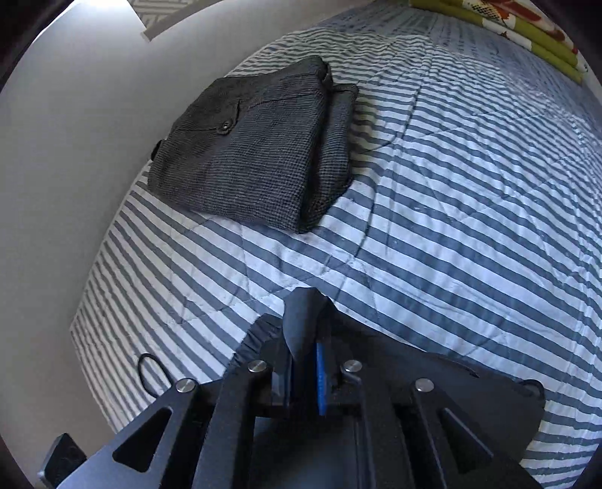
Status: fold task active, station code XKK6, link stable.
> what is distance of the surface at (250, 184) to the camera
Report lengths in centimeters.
20.7 cm.
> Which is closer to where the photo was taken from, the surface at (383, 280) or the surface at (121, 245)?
The surface at (383, 280).
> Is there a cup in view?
No, there isn't.
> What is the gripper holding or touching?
It is pinching a piece of dark cloth.
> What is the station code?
XKK6
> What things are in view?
A black gripper, a dark cloth item, a folded grey garment with a button, a striped bed cover and a folded colourful cloth.
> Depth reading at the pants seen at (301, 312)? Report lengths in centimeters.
10.7 cm.
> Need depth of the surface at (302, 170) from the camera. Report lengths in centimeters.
19.3 cm.
